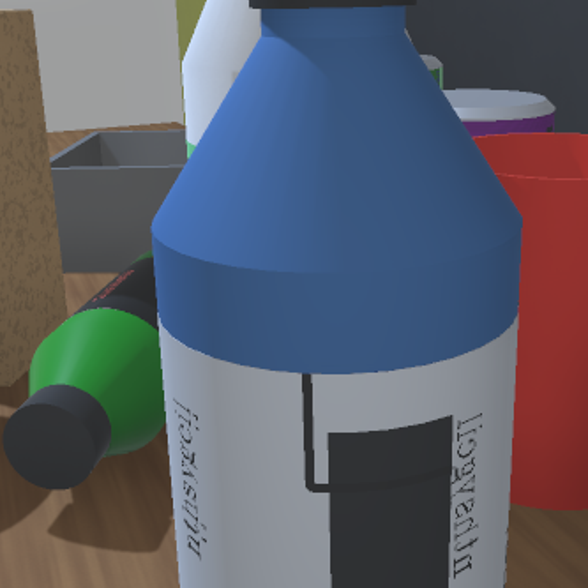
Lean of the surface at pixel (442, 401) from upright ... 0 deg
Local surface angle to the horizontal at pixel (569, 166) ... 90 deg
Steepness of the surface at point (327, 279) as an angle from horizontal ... 87 deg
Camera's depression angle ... 20 deg
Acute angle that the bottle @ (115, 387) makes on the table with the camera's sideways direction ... 80 deg
